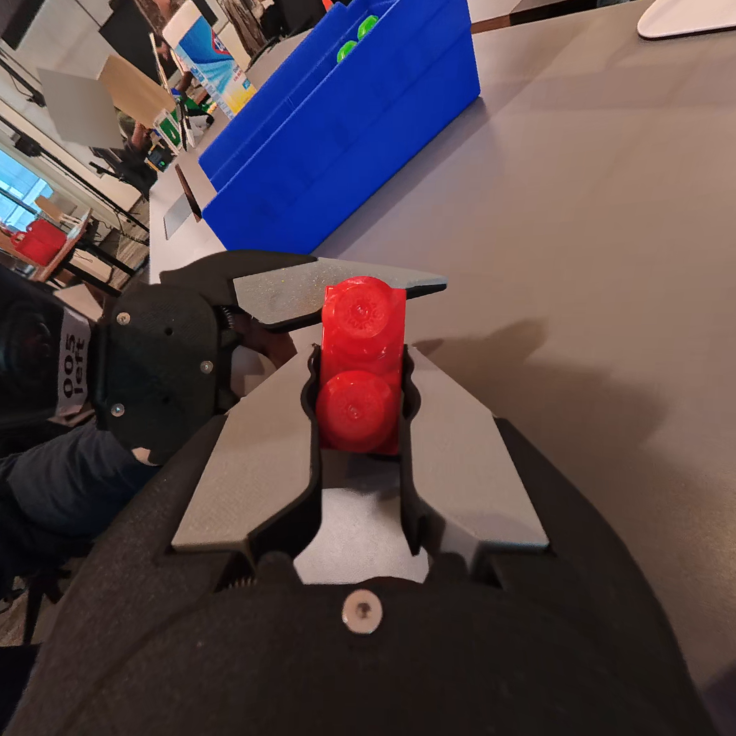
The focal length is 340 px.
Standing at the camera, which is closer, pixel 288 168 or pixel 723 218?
pixel 723 218

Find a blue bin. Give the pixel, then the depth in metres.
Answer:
[351,144], 0.313 metres

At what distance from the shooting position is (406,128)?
324 millimetres

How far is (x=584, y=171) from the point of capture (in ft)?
0.726

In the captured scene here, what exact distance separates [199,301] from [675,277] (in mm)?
219

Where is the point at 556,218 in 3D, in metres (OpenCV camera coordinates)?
(0.117, -0.093, 0.216)

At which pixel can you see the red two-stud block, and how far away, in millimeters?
(361, 366), 118 millimeters

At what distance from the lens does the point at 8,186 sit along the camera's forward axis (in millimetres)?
4604

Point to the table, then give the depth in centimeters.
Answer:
[590, 239], 19.6 centimeters

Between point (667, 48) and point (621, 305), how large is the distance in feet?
0.673

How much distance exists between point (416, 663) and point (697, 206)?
0.235 m

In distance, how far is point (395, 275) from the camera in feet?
0.531

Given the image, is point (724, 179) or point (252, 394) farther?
point (724, 179)

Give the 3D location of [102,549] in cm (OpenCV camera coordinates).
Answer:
(-4.9, 3.3, 5.9)

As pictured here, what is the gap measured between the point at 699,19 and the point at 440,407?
0.325 metres

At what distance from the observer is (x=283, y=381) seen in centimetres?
10.8

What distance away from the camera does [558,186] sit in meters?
0.228

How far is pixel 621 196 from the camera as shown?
199mm

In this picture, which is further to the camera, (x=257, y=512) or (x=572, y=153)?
(x=572, y=153)

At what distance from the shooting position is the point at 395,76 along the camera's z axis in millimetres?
291
